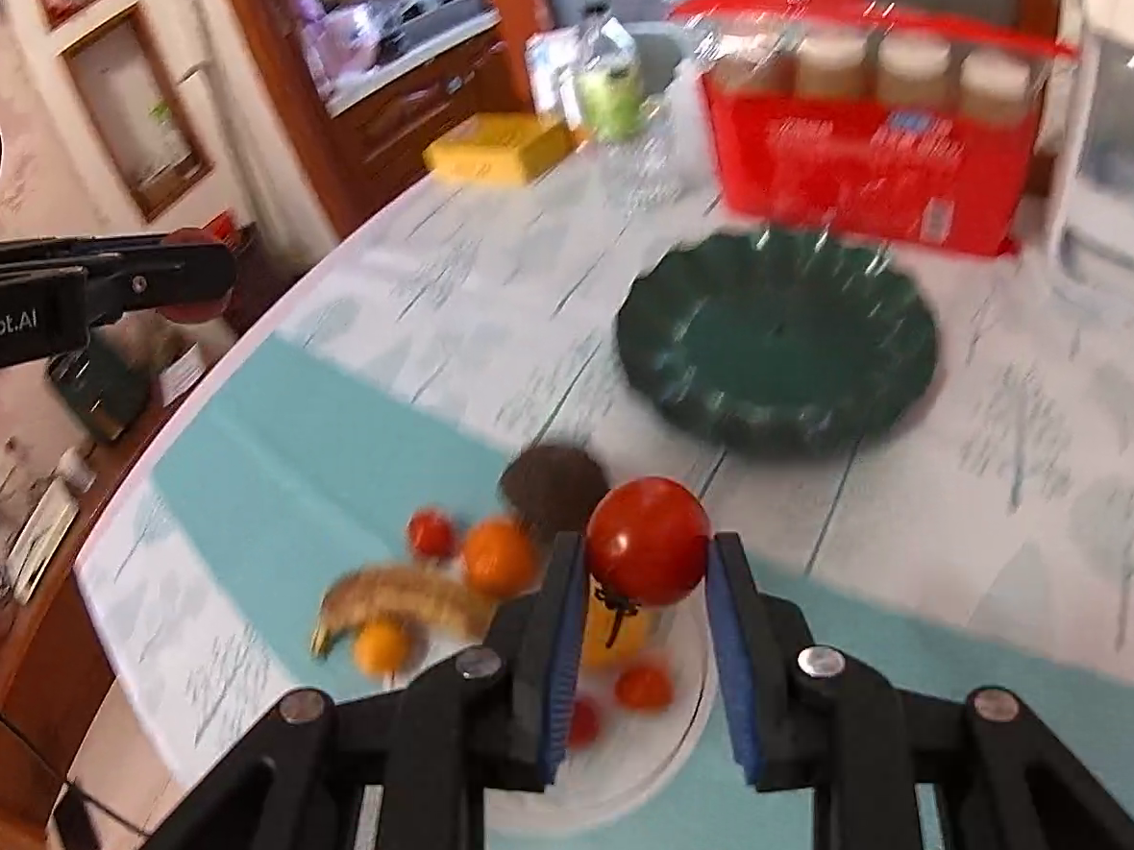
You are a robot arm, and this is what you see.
[request] i wonder if the tomato at <646, 535> is wider than 1 centimetre
Options: No | Yes
[reply] Yes
[request] the depth at the dark green plate at <775, 340>?
Options: 21 centimetres | 43 centimetres
[reply] 43 centimetres
[request] Of the two, the banana at <374, 592> and the tomato at <646, 535>, which one is farther back?
Options: the tomato | the banana
[reply] the banana
